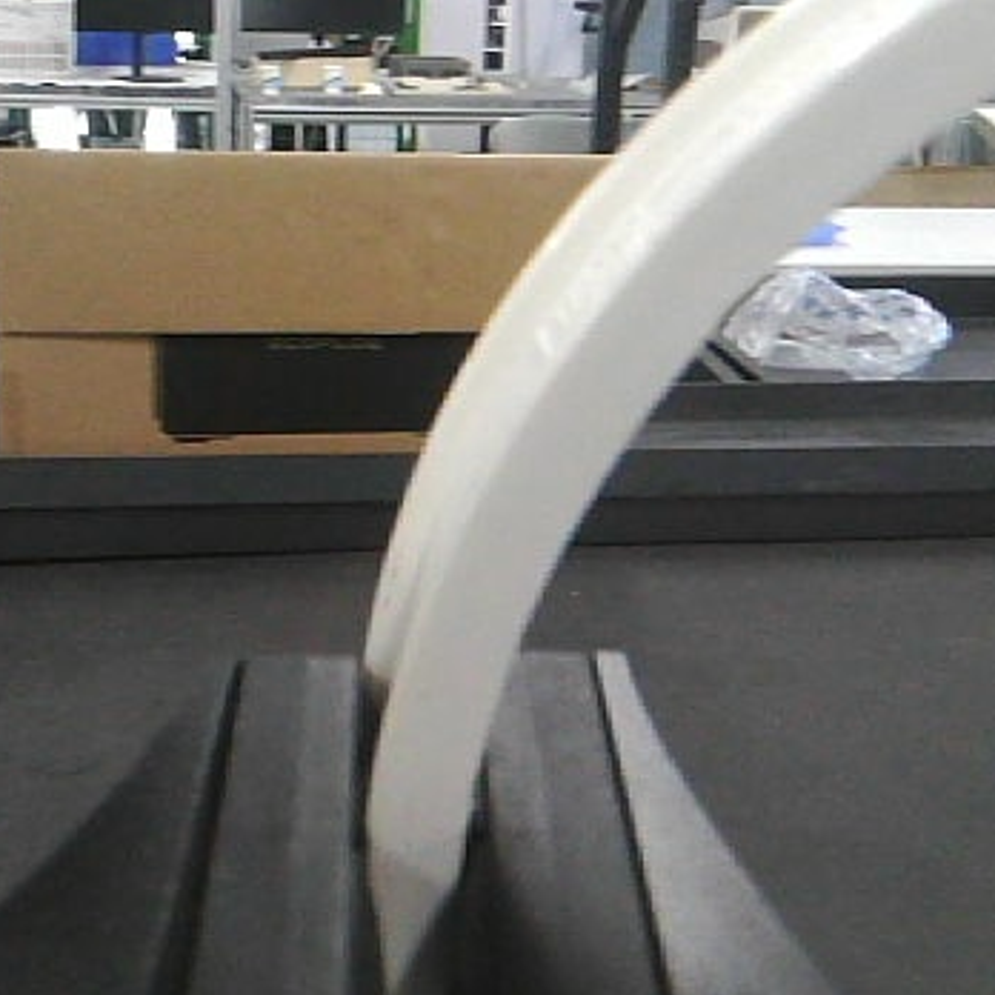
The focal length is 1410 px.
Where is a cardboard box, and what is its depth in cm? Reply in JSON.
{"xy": [195, 301], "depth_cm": 94.9}
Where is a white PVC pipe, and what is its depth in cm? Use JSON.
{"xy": [930, 21], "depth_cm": 7.6}
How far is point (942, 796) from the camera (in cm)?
73.2
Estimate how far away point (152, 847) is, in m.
0.08
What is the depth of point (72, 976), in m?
0.07
